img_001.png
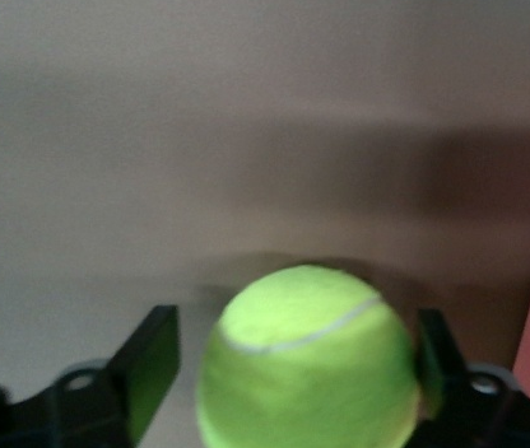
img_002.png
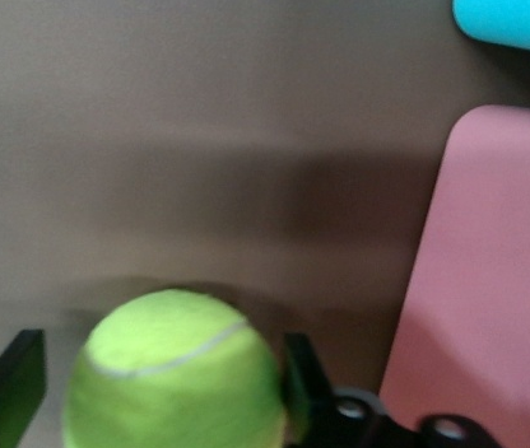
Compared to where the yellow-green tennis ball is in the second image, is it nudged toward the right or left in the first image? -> right
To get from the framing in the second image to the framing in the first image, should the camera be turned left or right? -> left
